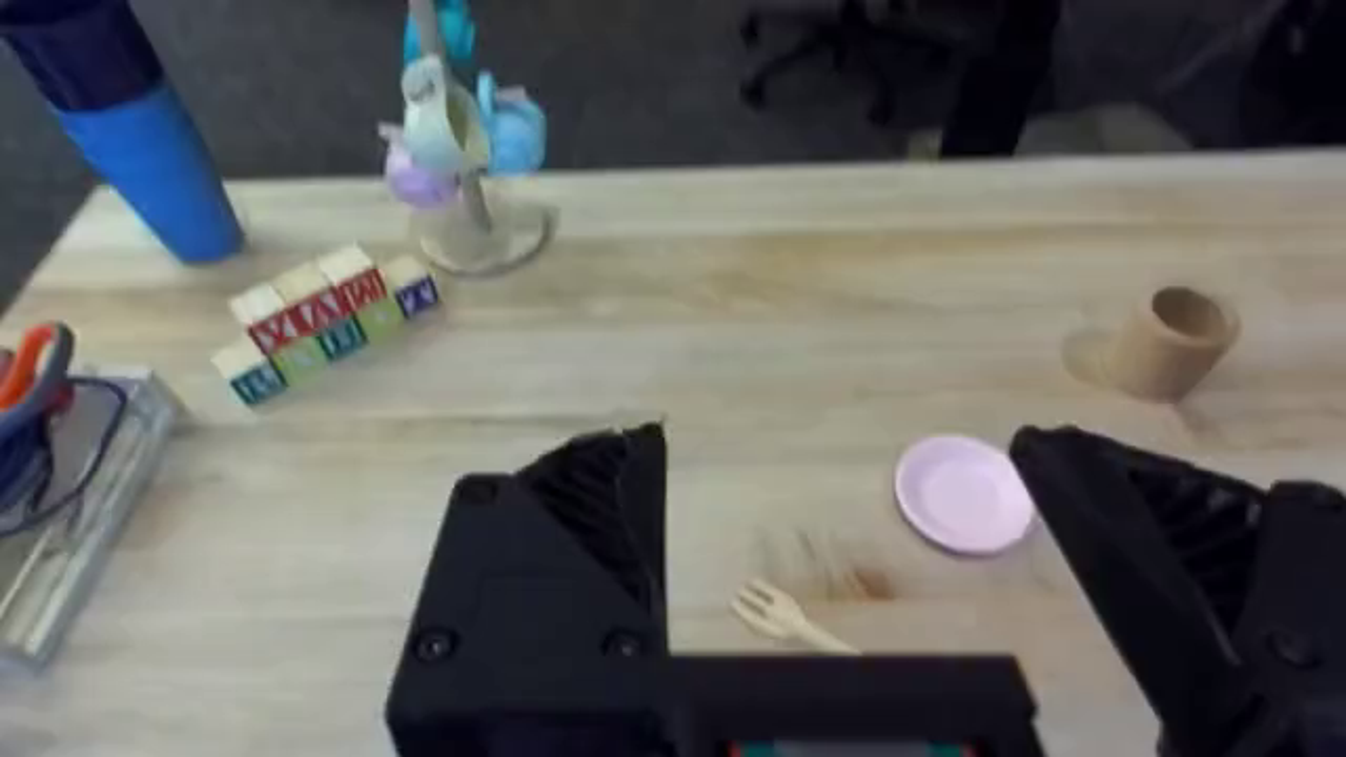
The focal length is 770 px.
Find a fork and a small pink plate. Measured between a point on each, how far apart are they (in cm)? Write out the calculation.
Fork: at (768, 610), depth ≈ 42.2 cm
Small pink plate: at (964, 501), depth ≈ 45.6 cm
Gap across the image ≈ 13.3 cm
Depth gap = 45.6 - 42.2 = 3.4 cm
Straight-line distance = √(gap across the image² + depth gap²) = √(13.3² + 3.4²) = 13.7 cm
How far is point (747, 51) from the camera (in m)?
2.53
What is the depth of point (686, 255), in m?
0.60
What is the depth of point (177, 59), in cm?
262.5
